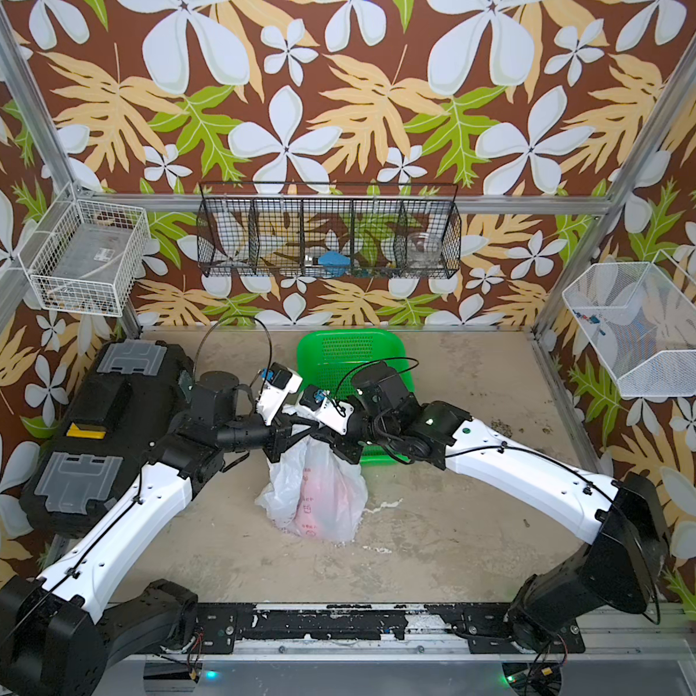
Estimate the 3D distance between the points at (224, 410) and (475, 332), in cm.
89.2
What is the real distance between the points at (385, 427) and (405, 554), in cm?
38.5
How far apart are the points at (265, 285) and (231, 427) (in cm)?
61.4
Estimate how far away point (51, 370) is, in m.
0.884
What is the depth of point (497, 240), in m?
1.044
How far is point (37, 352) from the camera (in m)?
0.839
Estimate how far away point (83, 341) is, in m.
1.013
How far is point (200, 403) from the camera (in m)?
0.588
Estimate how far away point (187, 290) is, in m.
1.175
